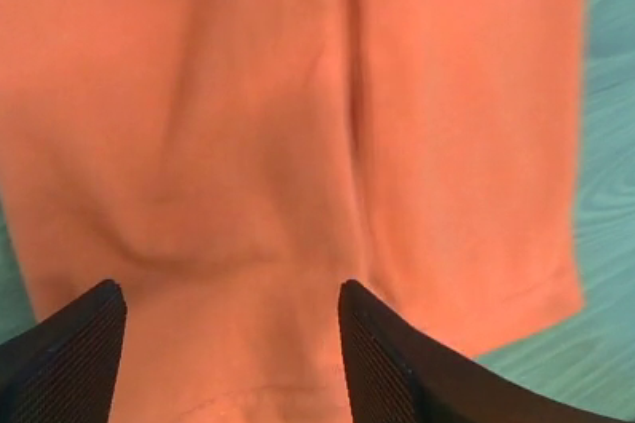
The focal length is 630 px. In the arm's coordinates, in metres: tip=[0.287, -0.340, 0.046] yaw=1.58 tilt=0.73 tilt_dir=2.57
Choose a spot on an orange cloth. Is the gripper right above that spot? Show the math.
Orange cloth: at (275, 58)
Where the gripper would land: (178, 243)
Offset right in the image ~ 0.029 m
Offset up in the image ~ 0.052 m
Image right, in the arm's axes = (cos(yaw), sin(yaw)) = (cos(1.58), sin(1.58)) = (-0.009, 1.000)
Image up, in the arm's axes = (-sin(yaw), cos(yaw)) = (-1.000, -0.009)
Move = offset right * image right + offset up * image up = 0.029 * (-0.009, 1.000) + 0.052 * (-1.000, -0.009) = (-0.052, 0.029) m
Target = tip + move = (0.287, -0.340) + (-0.052, 0.029) = (0.235, -0.311) m
Distance to move = sqrt((-0.052)**2 + 0.029**2) = 0.060 m
Lined up (within 0.02 m)? 0.060 >= 0.02, so no
